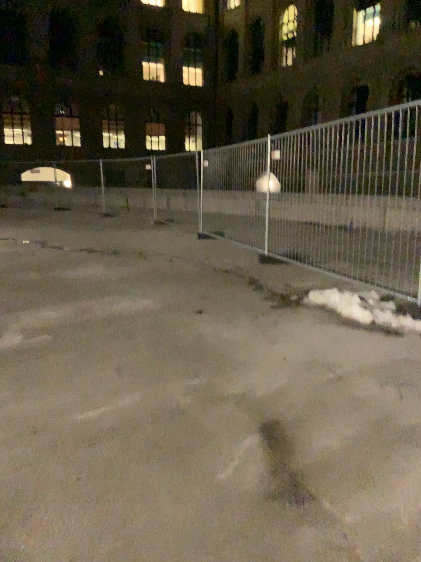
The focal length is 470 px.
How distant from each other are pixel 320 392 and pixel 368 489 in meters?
0.86

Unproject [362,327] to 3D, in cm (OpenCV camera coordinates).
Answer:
(135, 46, 415)

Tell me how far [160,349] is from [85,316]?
125cm

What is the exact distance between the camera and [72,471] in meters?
2.10

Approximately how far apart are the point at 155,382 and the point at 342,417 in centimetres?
117

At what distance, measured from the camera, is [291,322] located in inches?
169

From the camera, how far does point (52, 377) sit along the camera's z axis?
122 inches

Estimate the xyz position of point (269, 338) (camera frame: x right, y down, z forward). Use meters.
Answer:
(0.50, 0.52, 3.87)

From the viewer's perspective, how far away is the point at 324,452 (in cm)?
228

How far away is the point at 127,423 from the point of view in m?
2.51

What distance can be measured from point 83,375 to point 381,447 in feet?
6.22

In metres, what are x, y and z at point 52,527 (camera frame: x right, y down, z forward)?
(-0.60, 0.97, 1.79)

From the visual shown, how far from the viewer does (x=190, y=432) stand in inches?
95.7

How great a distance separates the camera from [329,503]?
1.95 meters

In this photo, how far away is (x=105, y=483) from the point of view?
203cm

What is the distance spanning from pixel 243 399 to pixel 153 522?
107 centimetres

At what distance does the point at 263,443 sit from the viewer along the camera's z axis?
2.34 m

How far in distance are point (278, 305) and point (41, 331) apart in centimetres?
237
